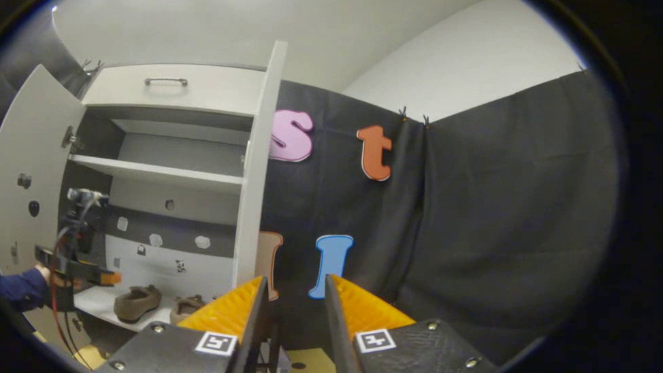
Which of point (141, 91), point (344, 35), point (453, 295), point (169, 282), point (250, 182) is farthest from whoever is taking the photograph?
point (344, 35)

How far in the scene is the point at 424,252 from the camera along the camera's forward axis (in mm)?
888

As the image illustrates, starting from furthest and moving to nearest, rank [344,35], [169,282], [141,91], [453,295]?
[344,35] > [453,295] > [169,282] > [141,91]

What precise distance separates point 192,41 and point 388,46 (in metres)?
1.946

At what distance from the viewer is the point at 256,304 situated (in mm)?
99

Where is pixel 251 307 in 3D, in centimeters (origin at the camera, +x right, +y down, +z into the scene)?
(-4.0, 7.5, 9.6)

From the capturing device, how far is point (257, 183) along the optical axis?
0.546 ft

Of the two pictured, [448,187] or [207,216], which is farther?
[448,187]

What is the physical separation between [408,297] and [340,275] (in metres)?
0.380

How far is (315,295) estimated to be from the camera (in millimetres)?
776

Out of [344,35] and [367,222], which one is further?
[344,35]

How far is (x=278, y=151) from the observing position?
0.770 meters

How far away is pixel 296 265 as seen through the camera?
75.5 centimetres

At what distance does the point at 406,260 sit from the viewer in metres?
0.917

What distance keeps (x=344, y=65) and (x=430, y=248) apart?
218.9 centimetres

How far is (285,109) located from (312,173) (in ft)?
1.053

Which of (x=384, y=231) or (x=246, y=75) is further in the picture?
(x=384, y=231)

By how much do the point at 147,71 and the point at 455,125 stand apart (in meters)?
1.258

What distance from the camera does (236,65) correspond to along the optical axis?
17.19 inches

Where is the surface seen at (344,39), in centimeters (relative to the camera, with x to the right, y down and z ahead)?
(20.4, -160.3, 166.7)

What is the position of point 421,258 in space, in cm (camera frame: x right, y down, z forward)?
(41.8, 36.2, 89.0)

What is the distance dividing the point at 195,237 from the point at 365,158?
2.378ft

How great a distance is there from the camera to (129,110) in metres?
0.316
